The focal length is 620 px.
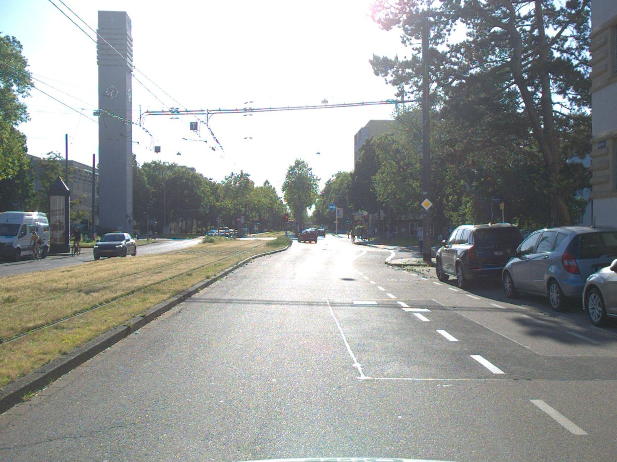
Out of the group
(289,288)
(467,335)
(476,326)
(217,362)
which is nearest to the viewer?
(217,362)

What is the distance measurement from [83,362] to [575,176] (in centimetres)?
2379

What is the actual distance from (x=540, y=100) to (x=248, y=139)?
15543mm

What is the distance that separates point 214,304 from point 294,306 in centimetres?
162

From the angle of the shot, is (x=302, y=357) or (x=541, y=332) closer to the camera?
(x=302, y=357)

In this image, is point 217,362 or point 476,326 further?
point 476,326

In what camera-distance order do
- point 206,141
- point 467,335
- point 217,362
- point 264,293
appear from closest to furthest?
1. point 217,362
2. point 467,335
3. point 264,293
4. point 206,141

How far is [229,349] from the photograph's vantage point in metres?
7.91

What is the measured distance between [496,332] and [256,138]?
2187 centimetres

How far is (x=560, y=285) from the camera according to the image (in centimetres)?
1193

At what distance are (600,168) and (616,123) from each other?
59.9 inches

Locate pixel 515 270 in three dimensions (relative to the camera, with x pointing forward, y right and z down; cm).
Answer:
(1432, 479, 87)

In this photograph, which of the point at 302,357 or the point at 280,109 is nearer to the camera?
the point at 302,357

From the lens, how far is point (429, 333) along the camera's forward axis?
30.3ft

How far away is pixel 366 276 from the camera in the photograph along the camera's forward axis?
21.2 metres

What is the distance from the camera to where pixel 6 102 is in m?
53.9

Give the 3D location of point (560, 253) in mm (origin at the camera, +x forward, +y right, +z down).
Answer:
(12073, 4927, 422)

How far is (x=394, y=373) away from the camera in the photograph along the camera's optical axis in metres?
6.41

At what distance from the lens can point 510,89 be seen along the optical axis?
35320mm

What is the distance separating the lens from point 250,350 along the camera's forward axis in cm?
789

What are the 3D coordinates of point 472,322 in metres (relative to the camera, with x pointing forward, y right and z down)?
(10.45, 2.77, 1.47)

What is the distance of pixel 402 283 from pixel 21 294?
10.4 metres

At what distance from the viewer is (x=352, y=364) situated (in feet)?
23.1
